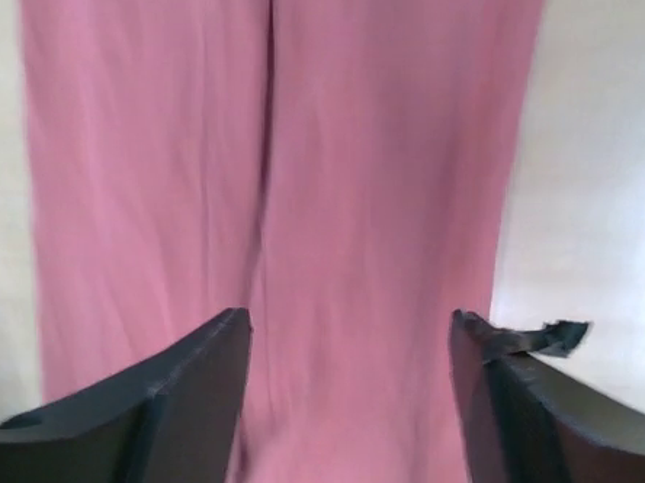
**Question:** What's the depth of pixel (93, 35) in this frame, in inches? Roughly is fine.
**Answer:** Approximately 11 inches.

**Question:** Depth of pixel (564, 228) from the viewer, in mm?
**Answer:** Approximately 236 millimetres.

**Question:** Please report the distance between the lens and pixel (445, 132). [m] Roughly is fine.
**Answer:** Approximately 0.24 metres.

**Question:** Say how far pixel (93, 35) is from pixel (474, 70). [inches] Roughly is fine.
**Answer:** Approximately 7 inches.

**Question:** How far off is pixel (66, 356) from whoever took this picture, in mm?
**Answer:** Approximately 338 millimetres.

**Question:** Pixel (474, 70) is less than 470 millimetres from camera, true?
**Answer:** Yes.

